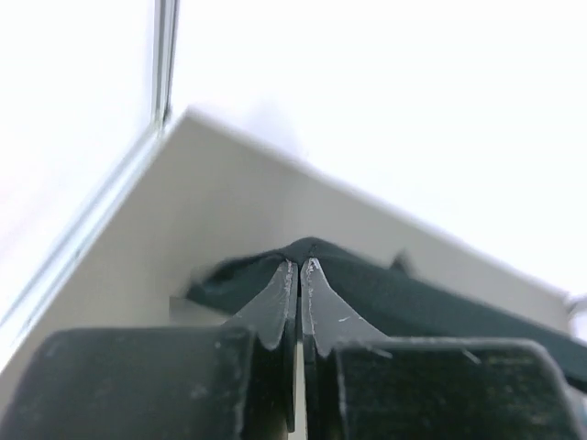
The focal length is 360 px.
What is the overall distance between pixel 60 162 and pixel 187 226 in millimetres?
230

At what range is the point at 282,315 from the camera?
0.086 m

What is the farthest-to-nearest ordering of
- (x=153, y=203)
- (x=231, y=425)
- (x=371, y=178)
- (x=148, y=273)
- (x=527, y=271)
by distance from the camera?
(x=527, y=271) > (x=371, y=178) > (x=153, y=203) > (x=148, y=273) > (x=231, y=425)

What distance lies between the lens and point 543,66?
549 millimetres

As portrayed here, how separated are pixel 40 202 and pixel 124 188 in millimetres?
164

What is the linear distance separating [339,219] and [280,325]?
75.4cm

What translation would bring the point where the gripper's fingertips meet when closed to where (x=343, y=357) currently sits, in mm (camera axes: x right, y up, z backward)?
(3, 6, 115)

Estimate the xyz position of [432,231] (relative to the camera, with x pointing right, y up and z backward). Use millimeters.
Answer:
(346, -28, -920)

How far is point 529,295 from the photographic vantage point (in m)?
0.939

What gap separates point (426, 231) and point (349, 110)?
0.391m

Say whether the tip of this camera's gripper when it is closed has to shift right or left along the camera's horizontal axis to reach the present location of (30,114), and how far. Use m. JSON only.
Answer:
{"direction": "left", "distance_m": 0.331}

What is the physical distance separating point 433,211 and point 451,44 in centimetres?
41.4

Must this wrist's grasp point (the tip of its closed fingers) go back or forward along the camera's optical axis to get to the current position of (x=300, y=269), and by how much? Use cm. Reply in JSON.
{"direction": "back", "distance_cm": 2.0}

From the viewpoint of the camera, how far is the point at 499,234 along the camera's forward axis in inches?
34.37

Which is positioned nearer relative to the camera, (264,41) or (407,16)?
(407,16)

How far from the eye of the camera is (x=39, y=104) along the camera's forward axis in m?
0.447

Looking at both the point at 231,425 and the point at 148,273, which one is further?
the point at 148,273

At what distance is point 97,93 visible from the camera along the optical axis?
0.555m

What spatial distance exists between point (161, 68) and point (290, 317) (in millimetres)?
763

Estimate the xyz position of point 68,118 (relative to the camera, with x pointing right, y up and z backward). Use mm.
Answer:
(-332, 147, -512)

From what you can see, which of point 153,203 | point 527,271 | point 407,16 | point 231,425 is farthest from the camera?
point 527,271

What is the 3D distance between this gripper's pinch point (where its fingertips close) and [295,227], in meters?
0.623

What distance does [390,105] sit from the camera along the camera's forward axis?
2.218 feet

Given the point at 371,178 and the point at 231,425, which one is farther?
the point at 371,178

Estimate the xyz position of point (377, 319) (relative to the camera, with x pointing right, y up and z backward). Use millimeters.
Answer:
(43, -54, -194)

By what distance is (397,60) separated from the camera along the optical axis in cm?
60.5

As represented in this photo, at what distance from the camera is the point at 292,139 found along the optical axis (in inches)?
31.94
